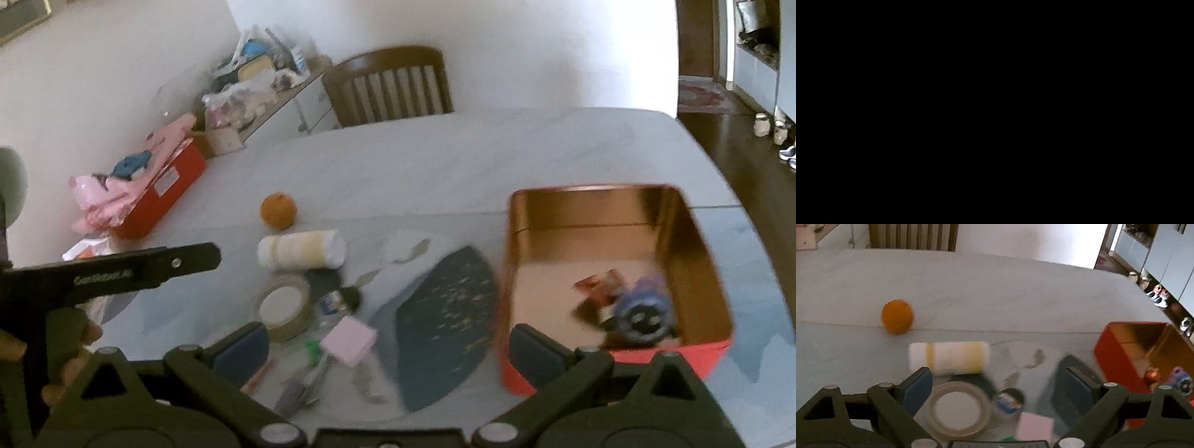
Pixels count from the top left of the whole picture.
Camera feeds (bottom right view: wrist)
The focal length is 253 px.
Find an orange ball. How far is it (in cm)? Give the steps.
Position in the image: (896, 316)
Endpoints: (896, 299), (898, 334)
Span in pixels = √((898 - 896)² + (334 - 299)²) = 35 px
Real span ≈ 5.4 cm
Depth = focal length × real span / span in pixels = 253 × 5.4 / 35 = 39.0 cm
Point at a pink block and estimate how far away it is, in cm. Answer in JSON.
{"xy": [1032, 426], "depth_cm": 28.1}
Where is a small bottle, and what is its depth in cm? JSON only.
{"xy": [1007, 399], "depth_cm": 30.4}
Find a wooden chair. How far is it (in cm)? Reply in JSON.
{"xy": [915, 224], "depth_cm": 112.6}
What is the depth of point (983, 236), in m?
1.271
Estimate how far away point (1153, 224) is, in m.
2.504
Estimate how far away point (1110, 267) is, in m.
2.677
